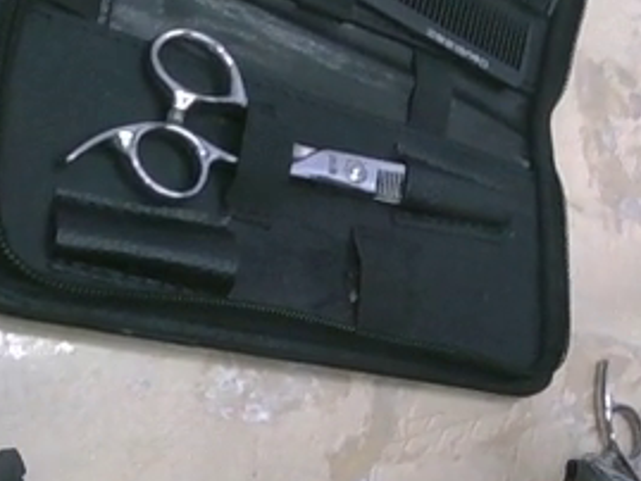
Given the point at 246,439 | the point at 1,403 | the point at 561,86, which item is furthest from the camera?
the point at 561,86

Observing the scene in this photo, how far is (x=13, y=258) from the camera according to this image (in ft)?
0.767

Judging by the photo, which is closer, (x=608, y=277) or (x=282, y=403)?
(x=282, y=403)

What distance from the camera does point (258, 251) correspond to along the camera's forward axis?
0.938ft

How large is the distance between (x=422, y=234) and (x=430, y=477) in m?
0.085

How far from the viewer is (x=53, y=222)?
25.0 cm

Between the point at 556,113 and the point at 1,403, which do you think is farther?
the point at 556,113

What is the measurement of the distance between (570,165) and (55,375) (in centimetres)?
24.0

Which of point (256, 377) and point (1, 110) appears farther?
point (256, 377)

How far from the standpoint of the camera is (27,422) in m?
0.244

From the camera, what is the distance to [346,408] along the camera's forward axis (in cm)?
30.2

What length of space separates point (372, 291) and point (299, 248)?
0.029 metres

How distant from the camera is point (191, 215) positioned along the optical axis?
0.907 ft

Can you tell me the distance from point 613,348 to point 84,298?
23.1 centimetres

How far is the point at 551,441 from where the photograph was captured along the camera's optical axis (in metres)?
0.351

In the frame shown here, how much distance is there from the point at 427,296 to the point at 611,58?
182 millimetres

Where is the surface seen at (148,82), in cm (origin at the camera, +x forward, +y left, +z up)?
(28.1, 5.1, 4.6)

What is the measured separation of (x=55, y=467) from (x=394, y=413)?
117mm

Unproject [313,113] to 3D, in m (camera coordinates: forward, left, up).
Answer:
(0.314, 0.002, 0.042)

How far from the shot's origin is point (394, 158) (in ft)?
1.084

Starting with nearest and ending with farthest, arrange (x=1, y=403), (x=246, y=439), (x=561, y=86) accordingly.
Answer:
(x=1, y=403), (x=246, y=439), (x=561, y=86)

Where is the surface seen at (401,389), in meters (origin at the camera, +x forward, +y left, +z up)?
(0.317, -0.028, -0.052)

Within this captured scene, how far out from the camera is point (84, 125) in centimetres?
26.6
